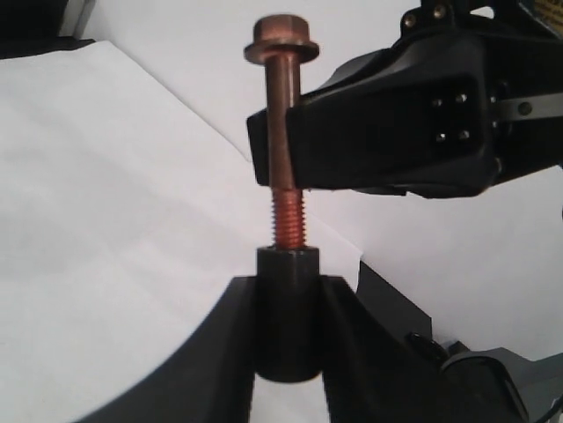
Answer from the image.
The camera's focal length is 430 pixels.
What is the direct line distance between point (432, 379) and point (291, 133) in cm? Digits only.
6.9
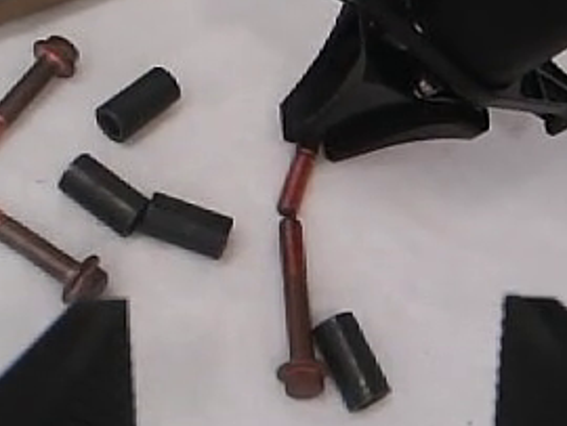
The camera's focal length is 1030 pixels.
What is the direct line distance between point (463, 420) and point (559, 233) in cm? Digits only.
10.6
